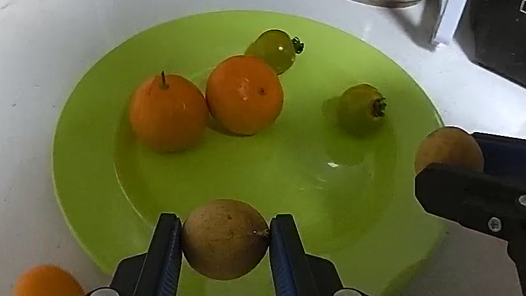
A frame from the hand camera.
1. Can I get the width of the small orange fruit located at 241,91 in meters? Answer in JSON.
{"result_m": 0.040}
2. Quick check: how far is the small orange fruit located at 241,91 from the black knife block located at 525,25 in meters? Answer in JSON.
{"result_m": 0.251}
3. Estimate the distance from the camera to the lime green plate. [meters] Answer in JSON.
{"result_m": 0.196}
